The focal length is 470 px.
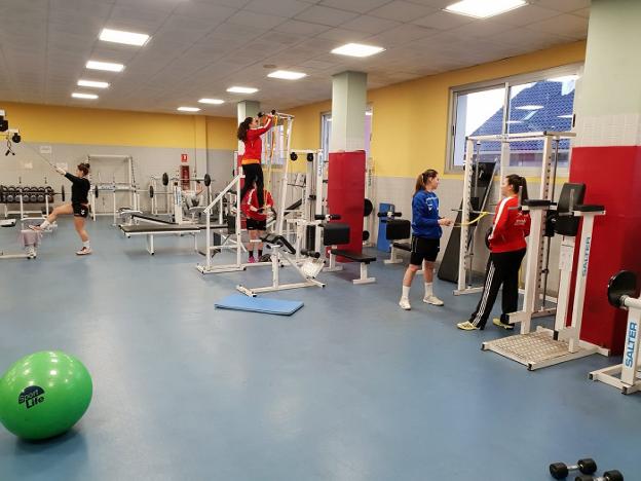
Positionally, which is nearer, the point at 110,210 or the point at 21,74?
the point at 21,74

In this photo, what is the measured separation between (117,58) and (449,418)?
648 cm

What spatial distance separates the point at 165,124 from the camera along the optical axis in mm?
13656

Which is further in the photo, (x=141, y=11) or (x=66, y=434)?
(x=141, y=11)

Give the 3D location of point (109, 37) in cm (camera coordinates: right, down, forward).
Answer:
(-254, -244, 561)

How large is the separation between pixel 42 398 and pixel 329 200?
532 cm

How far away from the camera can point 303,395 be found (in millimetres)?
2938

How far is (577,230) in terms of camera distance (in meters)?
3.64

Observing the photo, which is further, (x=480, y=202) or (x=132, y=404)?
(x=480, y=202)

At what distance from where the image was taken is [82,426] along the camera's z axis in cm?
253

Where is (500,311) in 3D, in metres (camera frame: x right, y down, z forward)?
(1.87, 0.74, 4.85)

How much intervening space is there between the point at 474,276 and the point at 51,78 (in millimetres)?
7945

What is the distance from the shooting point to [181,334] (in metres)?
3.94

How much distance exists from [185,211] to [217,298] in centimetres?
753

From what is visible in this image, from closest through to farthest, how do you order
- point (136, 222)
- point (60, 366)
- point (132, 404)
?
point (60, 366), point (132, 404), point (136, 222)

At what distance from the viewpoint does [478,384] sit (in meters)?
3.15

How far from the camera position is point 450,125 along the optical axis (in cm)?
698

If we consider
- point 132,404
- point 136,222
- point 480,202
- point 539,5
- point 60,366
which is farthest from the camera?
point 136,222

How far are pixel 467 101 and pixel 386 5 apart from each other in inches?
121

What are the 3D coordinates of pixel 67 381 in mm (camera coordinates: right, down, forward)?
(-1255, 700, 2311)

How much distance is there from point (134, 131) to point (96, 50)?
7.43m

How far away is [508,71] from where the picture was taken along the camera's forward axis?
6074 millimetres

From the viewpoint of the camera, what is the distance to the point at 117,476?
83.4 inches
